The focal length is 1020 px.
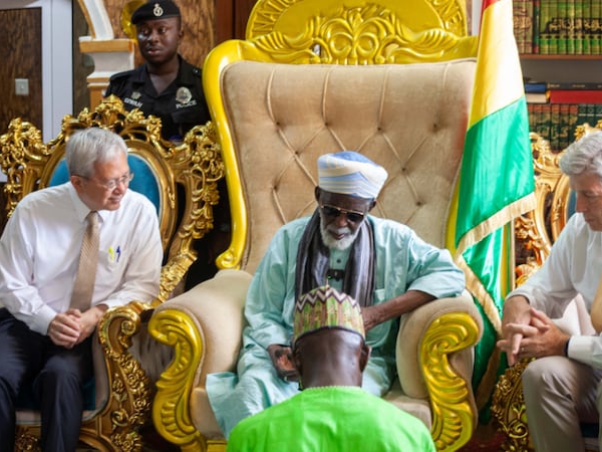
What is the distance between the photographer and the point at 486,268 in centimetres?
338

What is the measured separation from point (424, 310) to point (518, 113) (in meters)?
0.93

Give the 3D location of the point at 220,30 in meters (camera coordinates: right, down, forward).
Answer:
(-0.39, -0.95, 4.96)

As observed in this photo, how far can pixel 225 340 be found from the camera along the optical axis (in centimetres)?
302

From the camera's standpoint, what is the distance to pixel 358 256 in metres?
3.07

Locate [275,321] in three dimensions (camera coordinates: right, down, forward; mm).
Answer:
(-78, 291, 3108)

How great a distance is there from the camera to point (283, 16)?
3.91 m

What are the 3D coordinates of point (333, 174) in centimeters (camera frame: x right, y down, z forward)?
(9, -15, 296)

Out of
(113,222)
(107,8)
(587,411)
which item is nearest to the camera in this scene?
(587,411)

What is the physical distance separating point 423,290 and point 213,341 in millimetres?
632

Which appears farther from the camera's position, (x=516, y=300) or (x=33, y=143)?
(x=33, y=143)

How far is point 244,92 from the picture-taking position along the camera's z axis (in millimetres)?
3785

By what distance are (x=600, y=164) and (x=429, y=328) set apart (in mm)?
654

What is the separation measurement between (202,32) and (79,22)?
1207 millimetres

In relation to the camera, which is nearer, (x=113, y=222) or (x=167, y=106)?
(x=113, y=222)

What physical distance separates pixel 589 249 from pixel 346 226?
727 mm

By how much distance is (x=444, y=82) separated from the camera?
3582mm

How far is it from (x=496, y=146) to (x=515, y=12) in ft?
7.11

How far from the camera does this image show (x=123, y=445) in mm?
3149

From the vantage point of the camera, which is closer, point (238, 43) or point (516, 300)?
point (516, 300)

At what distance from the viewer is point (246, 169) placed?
12.3 ft

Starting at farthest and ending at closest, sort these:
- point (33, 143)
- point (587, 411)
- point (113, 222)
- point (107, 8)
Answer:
point (107, 8)
point (33, 143)
point (113, 222)
point (587, 411)

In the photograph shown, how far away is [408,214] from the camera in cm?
356
